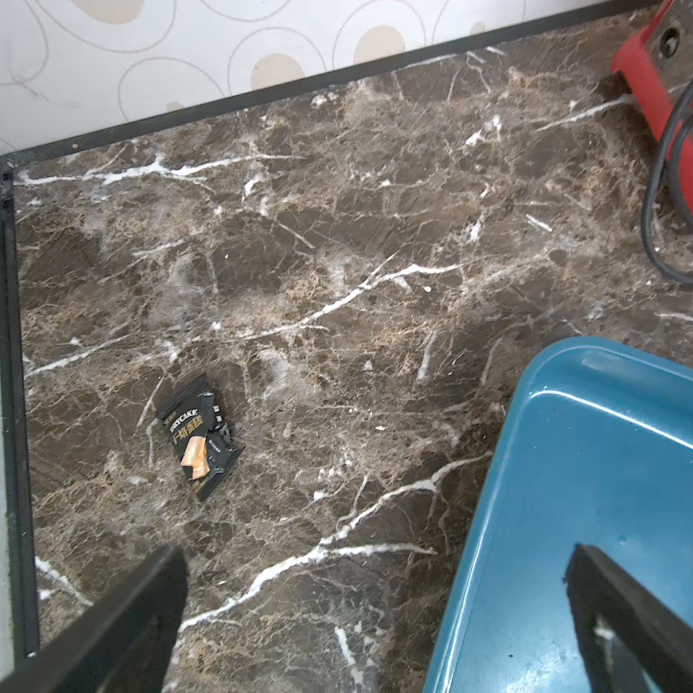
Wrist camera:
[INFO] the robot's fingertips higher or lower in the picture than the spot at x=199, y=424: lower
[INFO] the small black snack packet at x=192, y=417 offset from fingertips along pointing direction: 18.4 cm
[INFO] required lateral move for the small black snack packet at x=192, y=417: left
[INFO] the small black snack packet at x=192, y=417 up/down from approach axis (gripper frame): 9.5 cm down
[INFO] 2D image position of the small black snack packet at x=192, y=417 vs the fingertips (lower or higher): higher
